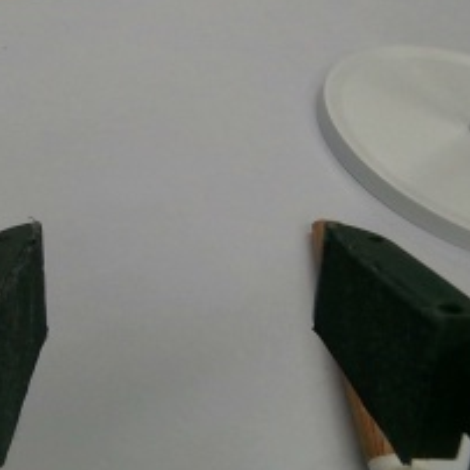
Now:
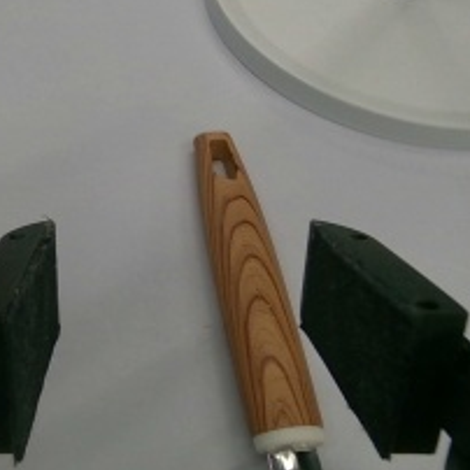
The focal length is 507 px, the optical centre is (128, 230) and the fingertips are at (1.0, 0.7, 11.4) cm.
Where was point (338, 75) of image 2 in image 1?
[431, 193]
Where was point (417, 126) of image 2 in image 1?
out of view
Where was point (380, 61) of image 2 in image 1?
[465, 188]
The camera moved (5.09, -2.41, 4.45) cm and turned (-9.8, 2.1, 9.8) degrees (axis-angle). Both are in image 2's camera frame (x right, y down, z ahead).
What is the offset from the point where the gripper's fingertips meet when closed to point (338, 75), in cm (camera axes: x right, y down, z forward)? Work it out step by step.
In image 1: (431, 193)
Lens distortion: small
Corrected for the turn = (431, 193) rotated by (9.8, -2.1, -9.8) degrees = (398, 55)
Disparity in x = 398 - 338 = 60 px
Pixels from centre = 398 - 128 = 270 px
Depth = (focal length · move right - pixels from centre · move ahead) / disparity = (507 · 5.09 - 270 · 4.45) / 60 = (2580.63 - 1201.5) / 60 = 1379.13 / 60 = 23.0 cm
Right of the camera = (x - centre x) · depth / focal length = (338 - 128) · 23.0 / 507 = 9.5 cm
Down from the camera = (y - centre y) · depth / focal length = (75 - 230) · 23.0 / 507 = -7.0 cm
Offset = (right, down, depth) - fingertips = (9.5, -7.0, 23.0) - (1.0, 0.7, 11.4) = (8.5, -7.7, 11.6) cm
Between the fingers? no
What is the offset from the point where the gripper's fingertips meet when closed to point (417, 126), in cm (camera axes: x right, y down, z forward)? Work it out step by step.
In image 1: out of view, so can't triangulate
Estimated depth ≈ 21.2 cm
Right of the camera = (x - centre x) · depth / focal length = (417 - 128) · 21.2 / 507 = 12.1 cm
Down from the camera = (y - centre y) · depth / focal length = (126 - 230) · 21.2 / 507 = -4.3 cm
Offset = (right, down, depth) - fingertips = (12.1, -4.3, 21.2) - (1.0, 0.7, 11.4) = (11.1, -5.0, 9.8) cm
Between the fingers? no
